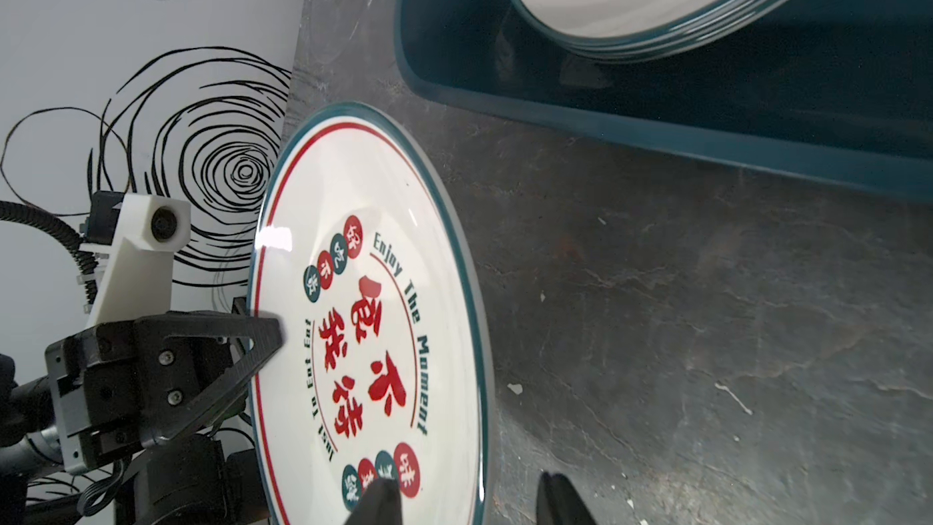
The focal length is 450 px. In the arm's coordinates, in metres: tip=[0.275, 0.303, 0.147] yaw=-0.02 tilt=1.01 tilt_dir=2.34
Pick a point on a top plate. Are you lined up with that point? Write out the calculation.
Top plate: at (371, 395)
Spot straight below the gripper: (707, 409)
Error right in the image ≈ -0.099 m
Error up in the image ≈ 0.006 m
Image right, in the arm's axes = (cos(yaw), sin(yaw)) = (cos(-0.02), sin(-0.02)) = (1.000, -0.020)
Image up, in the arm's axes = (-sin(yaw), cos(yaw)) = (0.020, 1.000)
Move = error right · image right + error up · image up = -0.099 · (1.000, -0.020) + 0.006 · (0.020, 1.000) = (-0.099, 0.008) m
New position = tip + move = (0.275, 0.303) + (-0.099, 0.008) = (0.176, 0.311) m
Distance to move = √((-0.099)² + 0.008²) = 0.099 m
Lined up (within 0.02 m)? 0.099 ≥ 0.02, so no
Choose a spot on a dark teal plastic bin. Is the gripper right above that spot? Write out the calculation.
Dark teal plastic bin: at (927, 81)
Spot straight below the gripper: (707, 409)
Error right in the image ≈ 0.077 m
Error up in the image ≈ 0.104 m
Image right, in the arm's axes = (cos(yaw), sin(yaw)) = (cos(-0.02), sin(-0.02)) = (1.000, -0.020)
Image up, in the arm's axes = (-sin(yaw), cos(yaw)) = (0.020, 1.000)
Move = error right · image right + error up · image up = 0.077 · (1.000, -0.020) + 0.104 · (0.020, 1.000) = (0.079, 0.102) m
New position = tip + move = (0.275, 0.303) + (0.079, 0.102) = (0.354, 0.405) m
Distance to move = √(0.079² + 0.102²) = 0.129 m
Lined up (within 0.02 m)? 0.129 ≥ 0.02, so no
